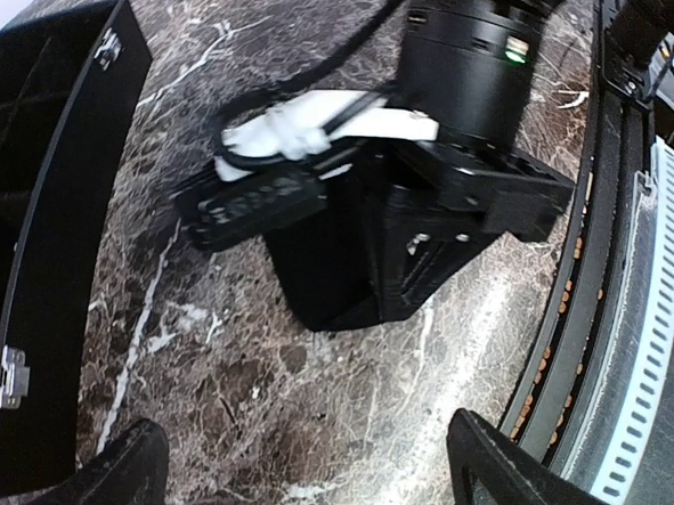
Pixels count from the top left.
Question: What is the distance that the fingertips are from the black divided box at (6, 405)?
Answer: 15.5 centimetres

